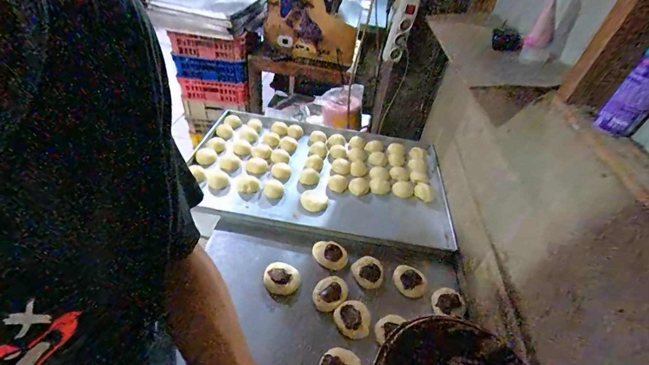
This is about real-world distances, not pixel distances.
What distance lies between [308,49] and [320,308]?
1.551 m

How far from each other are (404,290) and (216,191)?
520 mm

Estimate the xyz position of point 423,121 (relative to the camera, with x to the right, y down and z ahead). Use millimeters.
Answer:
(390, -241, 1235)

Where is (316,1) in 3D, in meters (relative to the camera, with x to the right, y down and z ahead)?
(-0.045, -0.958, 1.666)

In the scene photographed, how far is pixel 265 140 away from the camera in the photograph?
1028mm

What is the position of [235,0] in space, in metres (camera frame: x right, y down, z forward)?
(-0.605, -1.234, 2.135)

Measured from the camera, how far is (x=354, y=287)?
0.649 meters

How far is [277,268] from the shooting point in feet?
2.135

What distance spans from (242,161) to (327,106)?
639 mm

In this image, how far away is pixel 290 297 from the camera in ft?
2.020

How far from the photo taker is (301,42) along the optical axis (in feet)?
5.826

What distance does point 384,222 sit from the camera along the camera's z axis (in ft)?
2.724

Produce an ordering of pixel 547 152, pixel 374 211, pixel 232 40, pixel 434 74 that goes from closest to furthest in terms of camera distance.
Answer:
pixel 547 152 → pixel 374 211 → pixel 434 74 → pixel 232 40

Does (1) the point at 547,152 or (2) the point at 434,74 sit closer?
(1) the point at 547,152

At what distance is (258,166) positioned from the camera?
2.916 feet

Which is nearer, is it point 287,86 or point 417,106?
point 417,106

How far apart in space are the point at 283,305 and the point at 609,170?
54.3cm

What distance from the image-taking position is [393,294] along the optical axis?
2.100ft

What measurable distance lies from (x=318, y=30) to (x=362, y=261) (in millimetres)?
1390

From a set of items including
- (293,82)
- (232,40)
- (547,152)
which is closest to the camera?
(547,152)

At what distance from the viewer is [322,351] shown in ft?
1.781

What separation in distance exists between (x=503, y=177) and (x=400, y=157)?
0.309 meters

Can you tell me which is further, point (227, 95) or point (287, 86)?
point (287, 86)
